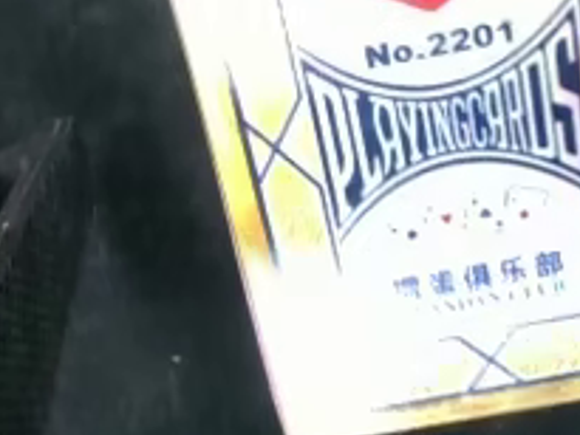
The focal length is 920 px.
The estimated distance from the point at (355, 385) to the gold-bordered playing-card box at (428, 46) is 5 centimeters.
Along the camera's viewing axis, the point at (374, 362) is 13 centimeters out.
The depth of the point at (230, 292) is 14 centimeters.
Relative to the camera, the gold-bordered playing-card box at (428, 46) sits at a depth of 11 centimeters.
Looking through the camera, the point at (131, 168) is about 14 centimeters away.
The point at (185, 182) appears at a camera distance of 14 centimeters.
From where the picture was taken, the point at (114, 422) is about 15 centimeters away.
